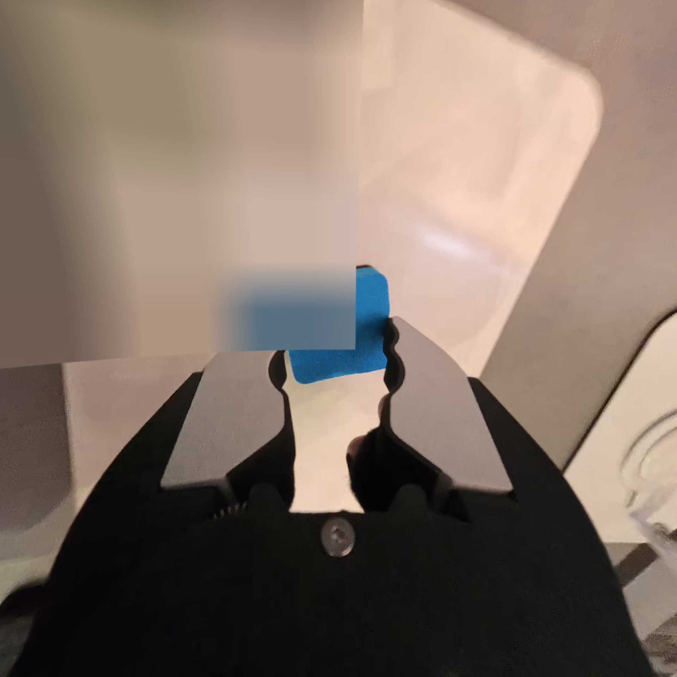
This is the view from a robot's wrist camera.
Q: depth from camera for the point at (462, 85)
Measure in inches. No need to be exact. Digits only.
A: 5
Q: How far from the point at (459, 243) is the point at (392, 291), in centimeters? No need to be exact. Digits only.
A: 4
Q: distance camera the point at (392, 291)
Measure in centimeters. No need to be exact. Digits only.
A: 15
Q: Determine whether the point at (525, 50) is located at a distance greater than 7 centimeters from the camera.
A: yep
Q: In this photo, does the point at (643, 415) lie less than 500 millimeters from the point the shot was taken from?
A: yep
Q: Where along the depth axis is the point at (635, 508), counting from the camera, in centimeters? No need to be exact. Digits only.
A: 25
